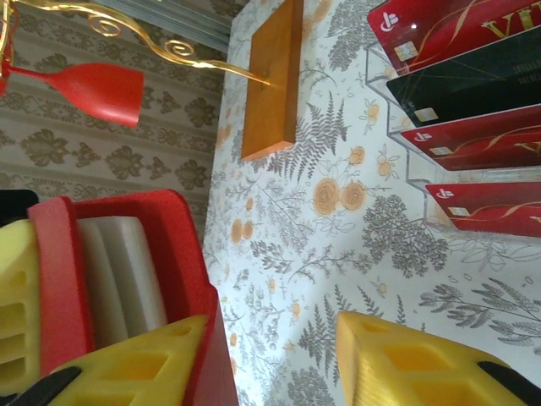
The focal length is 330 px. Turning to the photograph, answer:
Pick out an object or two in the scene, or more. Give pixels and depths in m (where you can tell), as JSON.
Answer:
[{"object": "clear rack", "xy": [390, 117]}, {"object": "credit cards", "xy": [473, 135], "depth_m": 0.165}]

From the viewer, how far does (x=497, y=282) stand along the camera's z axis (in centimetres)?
20.2

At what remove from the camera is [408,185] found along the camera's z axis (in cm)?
26.7

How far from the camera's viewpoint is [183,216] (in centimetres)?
11.9

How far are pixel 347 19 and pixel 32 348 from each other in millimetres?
391

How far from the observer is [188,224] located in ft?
0.392

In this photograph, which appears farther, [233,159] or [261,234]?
[233,159]

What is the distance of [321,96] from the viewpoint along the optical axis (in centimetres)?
38.4

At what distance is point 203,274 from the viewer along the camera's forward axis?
0.118 meters

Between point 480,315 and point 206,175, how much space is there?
0.614 meters

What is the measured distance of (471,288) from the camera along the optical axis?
21.5 centimetres

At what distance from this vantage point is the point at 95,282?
0.094 meters

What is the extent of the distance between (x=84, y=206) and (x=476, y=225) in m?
0.211

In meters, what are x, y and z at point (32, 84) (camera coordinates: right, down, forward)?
(-0.425, -0.209, 0.576)

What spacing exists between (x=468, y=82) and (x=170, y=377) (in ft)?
0.551

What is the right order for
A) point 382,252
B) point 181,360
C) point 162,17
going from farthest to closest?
point 162,17 > point 382,252 > point 181,360

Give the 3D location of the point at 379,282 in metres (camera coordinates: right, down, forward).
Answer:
(0.090, 0.067, 0.280)

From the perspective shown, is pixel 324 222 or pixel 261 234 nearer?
pixel 324 222
